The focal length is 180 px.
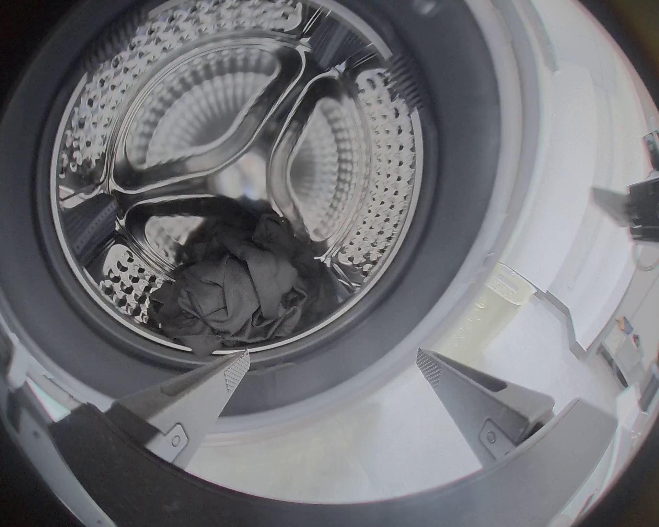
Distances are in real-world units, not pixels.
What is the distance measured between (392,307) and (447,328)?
0.340ft

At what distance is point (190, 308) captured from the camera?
160 mm

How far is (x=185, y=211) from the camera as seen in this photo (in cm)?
25.1

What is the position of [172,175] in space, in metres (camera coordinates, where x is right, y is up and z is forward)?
(-0.249, 0.139, 0.209)

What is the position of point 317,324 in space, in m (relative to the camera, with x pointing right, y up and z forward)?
(-0.013, -0.073, 0.204)

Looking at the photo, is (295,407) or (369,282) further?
(369,282)

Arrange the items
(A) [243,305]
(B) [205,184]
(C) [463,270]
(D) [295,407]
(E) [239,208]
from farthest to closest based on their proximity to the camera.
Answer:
(E) [239,208] > (B) [205,184] > (A) [243,305] > (D) [295,407] > (C) [463,270]

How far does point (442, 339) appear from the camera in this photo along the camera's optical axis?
20.5 cm

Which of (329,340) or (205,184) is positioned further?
(205,184)

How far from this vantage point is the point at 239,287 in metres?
0.181

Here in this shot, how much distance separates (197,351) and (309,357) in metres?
0.117

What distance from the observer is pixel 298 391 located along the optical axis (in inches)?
5.95

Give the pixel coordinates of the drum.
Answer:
(206, 102)

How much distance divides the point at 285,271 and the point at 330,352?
104mm

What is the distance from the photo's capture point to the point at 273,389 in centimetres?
14.9

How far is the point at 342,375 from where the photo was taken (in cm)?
15.8

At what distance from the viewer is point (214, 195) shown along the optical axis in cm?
25.5

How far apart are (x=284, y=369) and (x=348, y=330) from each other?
3.16 inches
